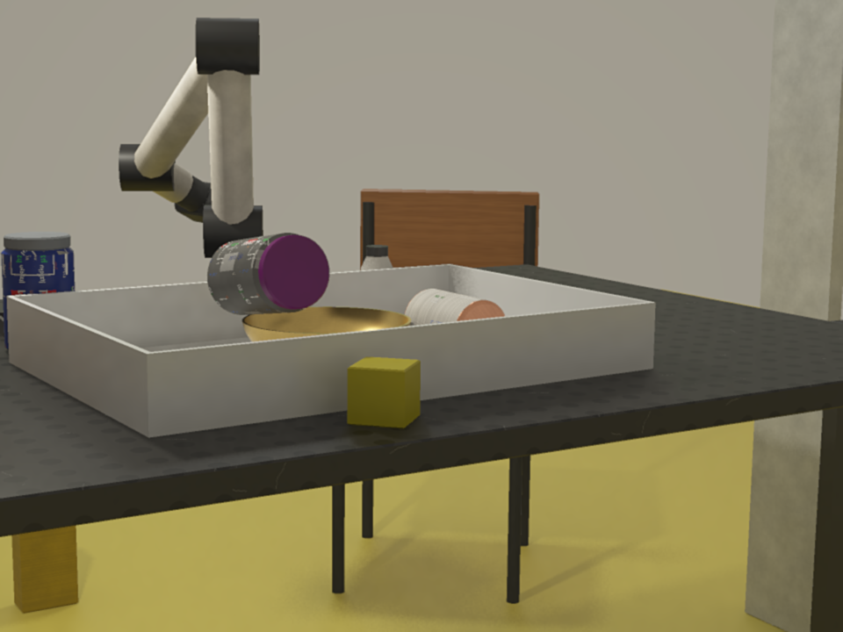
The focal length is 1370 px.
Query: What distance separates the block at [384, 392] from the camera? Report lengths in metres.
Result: 1.24
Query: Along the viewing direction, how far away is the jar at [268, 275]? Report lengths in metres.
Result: 1.42
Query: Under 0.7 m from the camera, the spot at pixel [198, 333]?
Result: no
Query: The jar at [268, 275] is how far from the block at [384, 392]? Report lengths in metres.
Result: 0.25
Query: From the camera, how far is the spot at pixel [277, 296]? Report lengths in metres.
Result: 1.43
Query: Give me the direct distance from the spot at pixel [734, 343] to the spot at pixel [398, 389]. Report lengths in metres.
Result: 0.61
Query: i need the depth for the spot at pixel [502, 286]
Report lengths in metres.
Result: 1.74
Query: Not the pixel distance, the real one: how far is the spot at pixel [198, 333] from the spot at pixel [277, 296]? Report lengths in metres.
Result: 0.25
